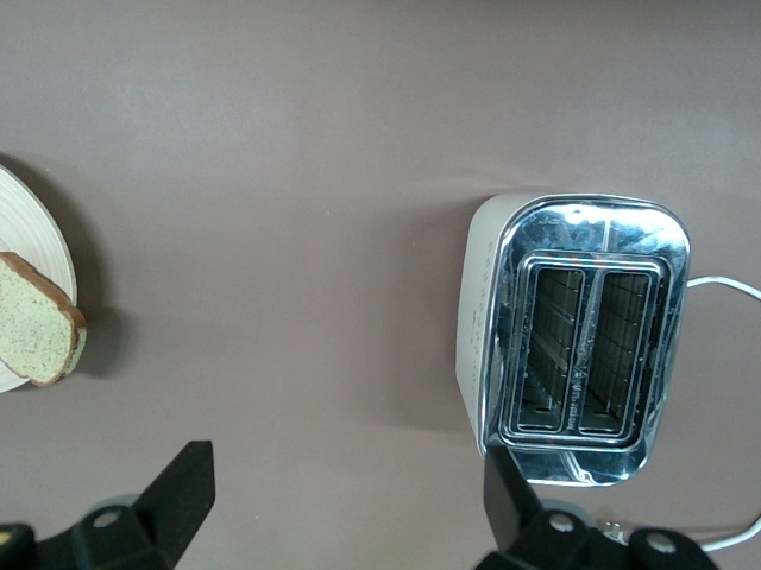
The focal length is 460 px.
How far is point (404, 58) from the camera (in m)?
0.493
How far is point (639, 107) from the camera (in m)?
0.498
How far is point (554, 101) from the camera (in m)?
0.499
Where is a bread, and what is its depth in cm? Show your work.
Position in the image: (43, 331)
Edges: (43, 277), (43, 385)
Apparent size = 385 − 277 = 108 px
Real size ≈ 12.3 cm
Depth = focal length × real size / apparent size = 460 × 12.3 / 108 = 52.4 cm
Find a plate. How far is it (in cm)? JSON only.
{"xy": [30, 232], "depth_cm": 51.8}
